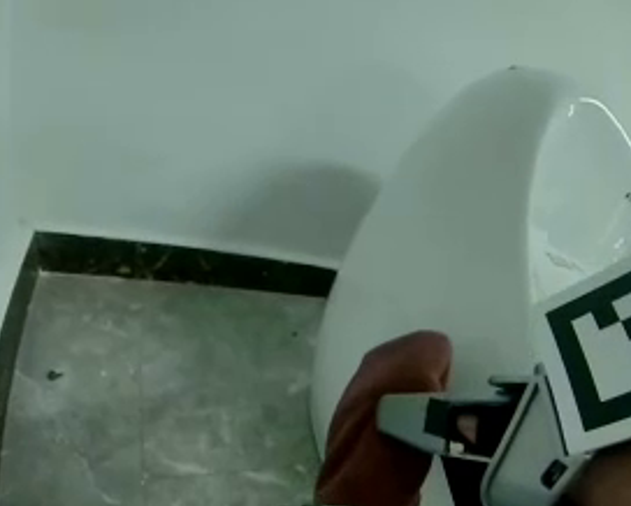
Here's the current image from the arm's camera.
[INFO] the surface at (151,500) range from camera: 35.8 centimetres.
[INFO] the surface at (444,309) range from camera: 30.3 centimetres.
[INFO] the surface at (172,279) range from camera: 66.9 centimetres.
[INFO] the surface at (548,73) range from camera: 32.3 centimetres.
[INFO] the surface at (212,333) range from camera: 62.2 centimetres.
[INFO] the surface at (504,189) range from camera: 28.1 centimetres.
